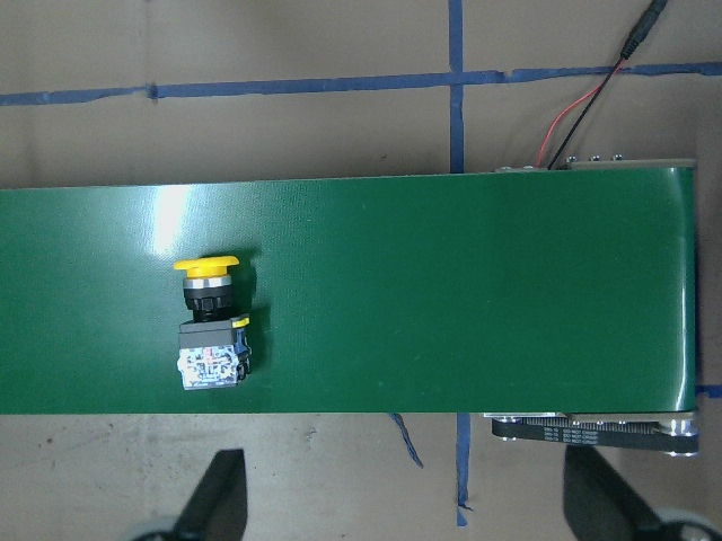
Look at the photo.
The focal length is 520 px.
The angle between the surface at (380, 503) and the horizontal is 0 degrees.
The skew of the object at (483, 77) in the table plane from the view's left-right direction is 1 degree.
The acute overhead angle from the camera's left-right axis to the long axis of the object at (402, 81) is 1 degree.
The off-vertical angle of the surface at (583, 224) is 89 degrees.
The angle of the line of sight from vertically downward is 4 degrees.
